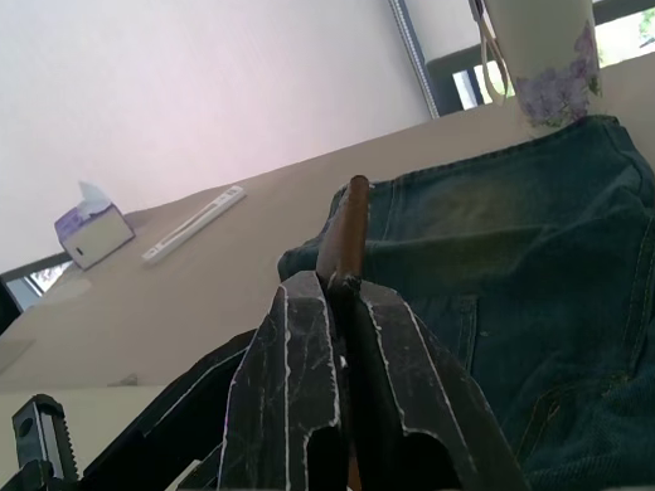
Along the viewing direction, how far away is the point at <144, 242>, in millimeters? about 756 millimeters
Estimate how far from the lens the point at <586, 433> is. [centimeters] about 22.9 centimeters
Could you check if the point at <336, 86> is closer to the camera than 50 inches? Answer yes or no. yes
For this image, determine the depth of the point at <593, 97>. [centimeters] about 44.2 centimeters
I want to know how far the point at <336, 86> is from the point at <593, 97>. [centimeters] about 46.5 centimeters
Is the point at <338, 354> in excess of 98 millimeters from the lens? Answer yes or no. no
